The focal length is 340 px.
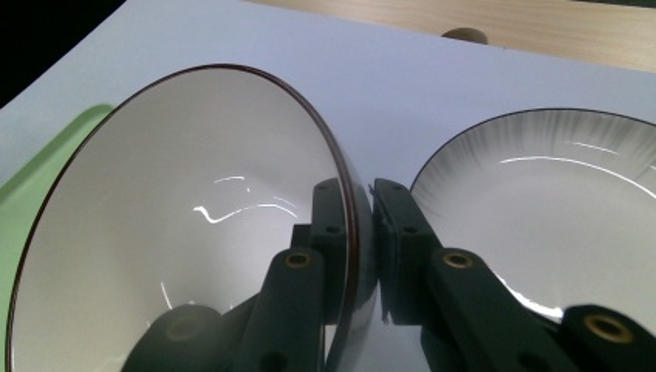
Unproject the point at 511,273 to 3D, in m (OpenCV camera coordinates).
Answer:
(0.111, 0.052, 0.201)

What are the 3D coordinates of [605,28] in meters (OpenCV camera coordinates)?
(0.251, -0.142, 0.300)

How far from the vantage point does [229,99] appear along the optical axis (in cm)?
11.1

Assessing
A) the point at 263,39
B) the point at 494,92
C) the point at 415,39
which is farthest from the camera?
the point at 263,39

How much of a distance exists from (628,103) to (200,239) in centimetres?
29.7

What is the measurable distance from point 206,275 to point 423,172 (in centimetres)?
14.3

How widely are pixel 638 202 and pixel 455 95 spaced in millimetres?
140

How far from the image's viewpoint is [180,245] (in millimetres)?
162

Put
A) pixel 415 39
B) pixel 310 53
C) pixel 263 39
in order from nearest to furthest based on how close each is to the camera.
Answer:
pixel 415 39 → pixel 310 53 → pixel 263 39

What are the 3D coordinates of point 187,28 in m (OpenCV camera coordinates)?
(-0.184, -0.210, 0.443)

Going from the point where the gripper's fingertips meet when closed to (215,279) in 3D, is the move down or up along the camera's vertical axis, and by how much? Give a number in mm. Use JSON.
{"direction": "down", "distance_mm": 36}

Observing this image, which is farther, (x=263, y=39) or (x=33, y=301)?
(x=263, y=39)

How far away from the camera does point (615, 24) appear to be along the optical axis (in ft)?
0.984

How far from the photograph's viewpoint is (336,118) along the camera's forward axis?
29.9 cm

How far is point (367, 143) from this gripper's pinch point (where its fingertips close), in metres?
0.172

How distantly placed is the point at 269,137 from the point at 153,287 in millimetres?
98

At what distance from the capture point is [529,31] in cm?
32.1

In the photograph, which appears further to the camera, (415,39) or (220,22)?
(220,22)

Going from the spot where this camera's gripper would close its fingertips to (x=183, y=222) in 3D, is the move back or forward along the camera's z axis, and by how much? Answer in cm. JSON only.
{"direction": "forward", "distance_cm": 4.9}

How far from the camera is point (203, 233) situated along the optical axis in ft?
0.530

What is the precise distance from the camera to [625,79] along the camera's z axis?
0.806 feet

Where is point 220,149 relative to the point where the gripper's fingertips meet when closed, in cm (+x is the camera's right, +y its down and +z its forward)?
(-5.1, -2.3, 2.0)

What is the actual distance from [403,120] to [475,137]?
6.9 cm

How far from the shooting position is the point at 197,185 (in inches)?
5.93

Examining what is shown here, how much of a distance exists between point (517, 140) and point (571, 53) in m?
0.147

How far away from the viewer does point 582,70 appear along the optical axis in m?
0.259

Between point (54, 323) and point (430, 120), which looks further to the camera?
point (430, 120)
